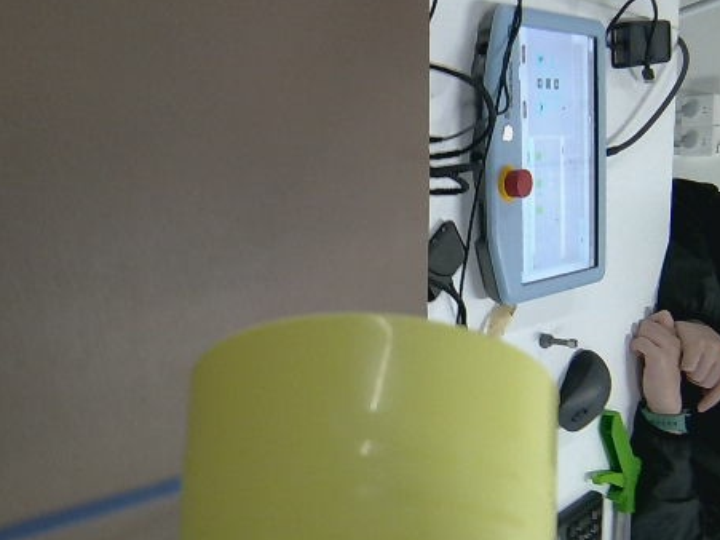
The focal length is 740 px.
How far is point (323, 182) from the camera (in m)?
0.470
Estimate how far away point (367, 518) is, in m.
0.104
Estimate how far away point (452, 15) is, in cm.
63.3
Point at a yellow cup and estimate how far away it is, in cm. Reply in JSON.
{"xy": [367, 486], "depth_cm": 10.5}
